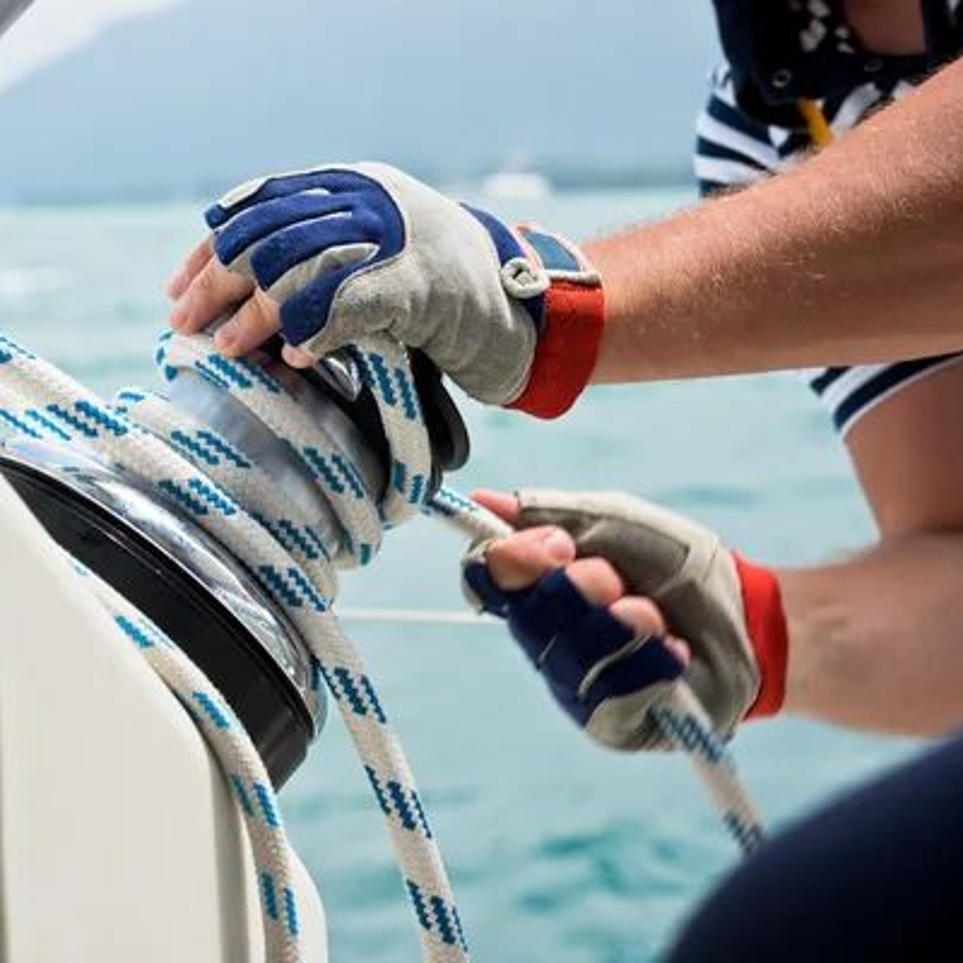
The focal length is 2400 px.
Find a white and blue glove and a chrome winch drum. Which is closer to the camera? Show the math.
White and blue glove: pixel (412, 280), depth ~ 97.4 cm
Chrome winch drum: pixel (210, 569), depth ~ 86.3 cm
Depths: 86.3 < 97.4
Closer: chrome winch drum
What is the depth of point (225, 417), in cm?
91.5
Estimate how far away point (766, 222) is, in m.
1.043
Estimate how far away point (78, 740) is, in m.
0.765
